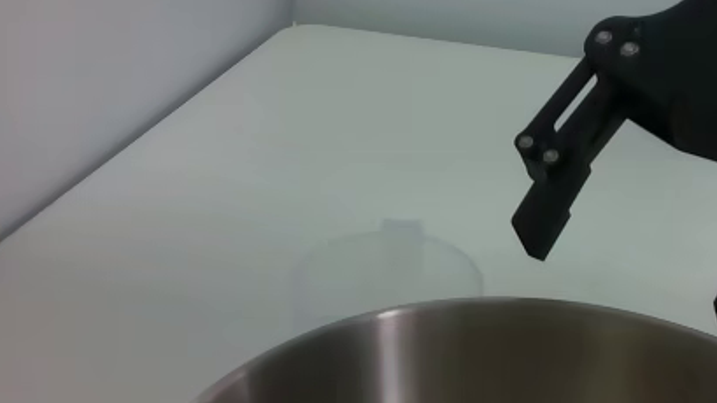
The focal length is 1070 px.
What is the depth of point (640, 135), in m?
0.68
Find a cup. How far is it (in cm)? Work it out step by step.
Position in the image: (386, 275)
Opposite edges: (291, 287), (462, 250)
Span in the image = √((462 − 291)² + (287 − 250)²) = 175 px
Actual span ≈ 9.2 cm
Depth = focal length × actual span ÷ span in the image = 1070 × 9.2 ÷ 175 = 56.3 cm
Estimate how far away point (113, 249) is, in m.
0.55
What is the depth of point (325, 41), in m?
0.82
